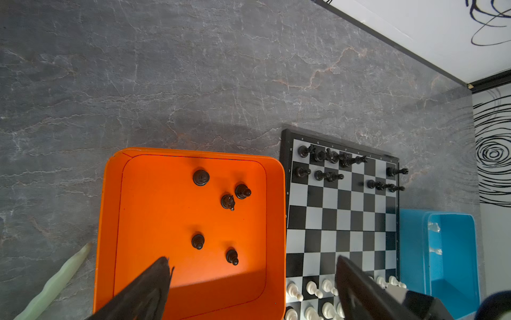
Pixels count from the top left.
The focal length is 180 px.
Q: The black pawn at 231,256 must be brought in line with the gripper. Does it move left or right in the image?
(A) left (B) right
A: (B)
Q: In which horizontal direction in the image should the gripper be moved to line up with the orange tray at 157,209?
(A) left (B) right
A: (A)
Q: gripper goes 24 cm forward, fingertips past the orange tray at 157,209?
(A) Yes (B) No
A: (A)
Q: If the gripper moves 5 cm forward, will its fingertips undershoot the black pawn at 231,256?
(A) No (B) Yes
A: (B)
